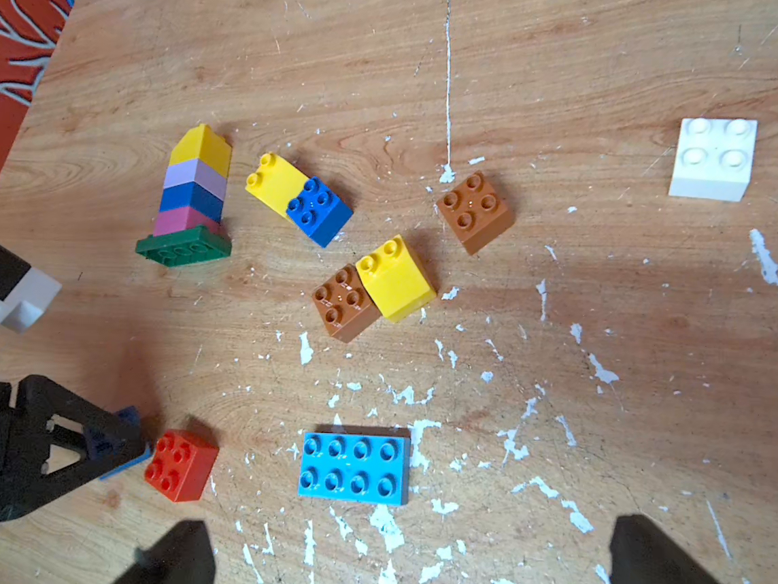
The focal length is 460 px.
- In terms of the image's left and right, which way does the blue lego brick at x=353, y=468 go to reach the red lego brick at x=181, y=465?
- Left
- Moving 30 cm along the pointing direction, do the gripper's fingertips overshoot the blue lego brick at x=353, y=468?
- Yep
